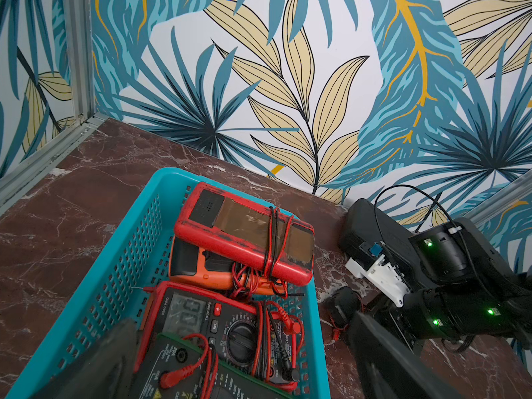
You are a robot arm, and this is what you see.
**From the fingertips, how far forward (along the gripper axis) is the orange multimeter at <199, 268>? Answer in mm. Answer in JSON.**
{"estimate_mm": 161}

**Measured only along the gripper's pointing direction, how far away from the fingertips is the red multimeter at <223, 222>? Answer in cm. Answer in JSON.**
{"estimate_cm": 18.7}

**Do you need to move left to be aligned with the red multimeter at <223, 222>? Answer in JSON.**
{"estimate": true}

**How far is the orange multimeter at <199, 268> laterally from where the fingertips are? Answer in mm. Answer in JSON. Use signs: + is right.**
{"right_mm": -59}

